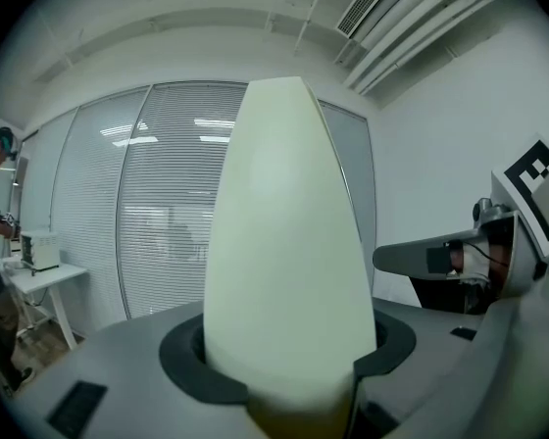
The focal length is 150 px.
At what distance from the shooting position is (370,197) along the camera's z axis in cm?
126.3

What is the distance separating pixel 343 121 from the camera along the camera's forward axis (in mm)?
1260

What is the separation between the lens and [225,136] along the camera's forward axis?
1.018m

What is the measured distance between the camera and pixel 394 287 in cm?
99.8

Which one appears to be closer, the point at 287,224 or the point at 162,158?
the point at 287,224

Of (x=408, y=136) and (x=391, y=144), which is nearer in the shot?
(x=408, y=136)

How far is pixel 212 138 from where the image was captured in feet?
3.265

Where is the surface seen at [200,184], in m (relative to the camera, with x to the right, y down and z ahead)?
(-0.509, -0.239, 0.961)

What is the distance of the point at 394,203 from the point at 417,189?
24.3 centimetres

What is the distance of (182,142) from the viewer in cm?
94.7

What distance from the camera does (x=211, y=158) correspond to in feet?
3.239

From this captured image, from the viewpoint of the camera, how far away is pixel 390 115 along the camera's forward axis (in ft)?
3.811

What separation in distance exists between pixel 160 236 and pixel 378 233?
1.831 m

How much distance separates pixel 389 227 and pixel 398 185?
0.413 m

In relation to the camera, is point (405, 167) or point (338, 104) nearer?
point (405, 167)

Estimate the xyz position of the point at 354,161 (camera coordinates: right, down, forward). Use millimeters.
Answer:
(755, -568, 1247)

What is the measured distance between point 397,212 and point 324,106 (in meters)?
1.250

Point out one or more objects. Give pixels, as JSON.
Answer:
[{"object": "panel", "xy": [288, 261]}]
